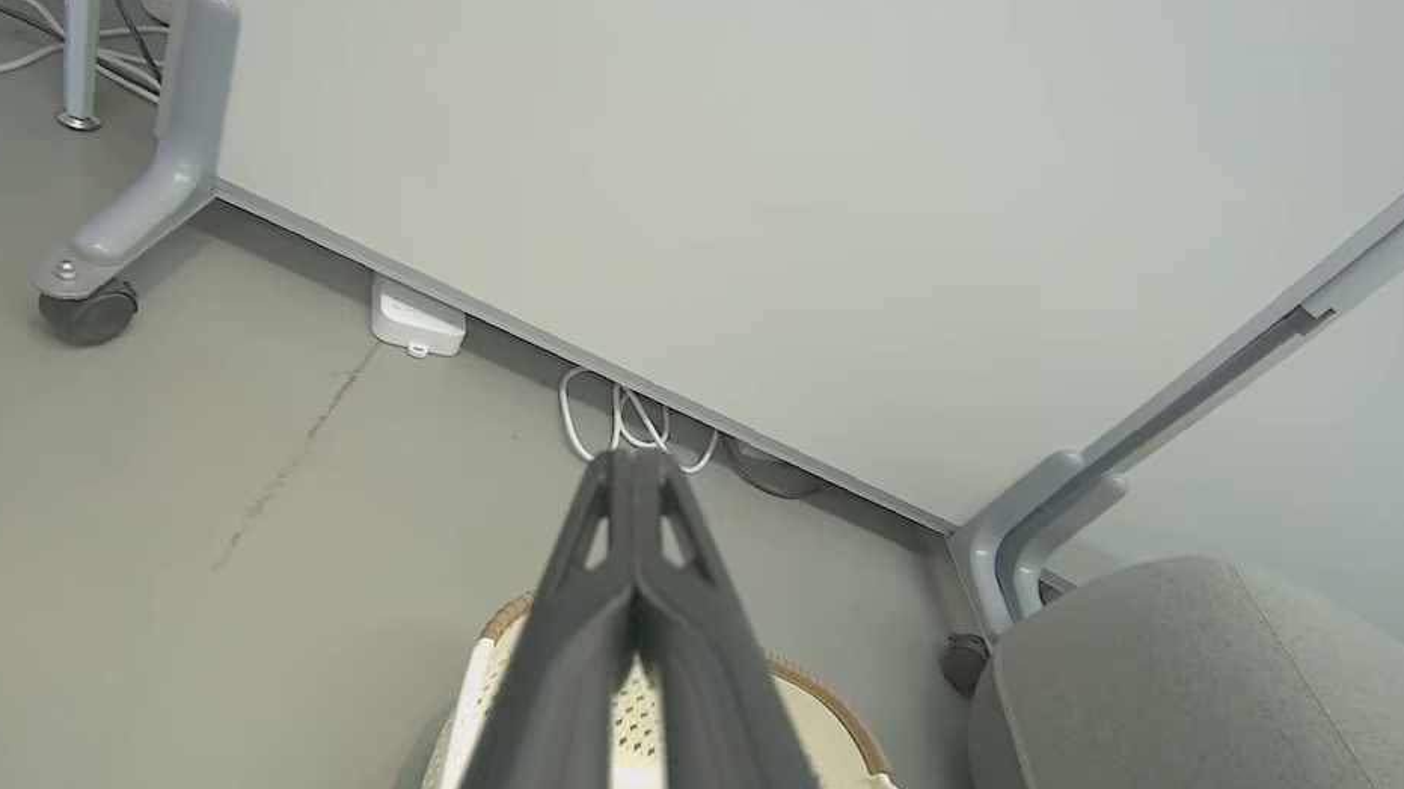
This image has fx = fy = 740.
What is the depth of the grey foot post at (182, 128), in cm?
59.8
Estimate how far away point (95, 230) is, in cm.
56.9
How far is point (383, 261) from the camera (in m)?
0.726
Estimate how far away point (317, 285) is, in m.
0.765
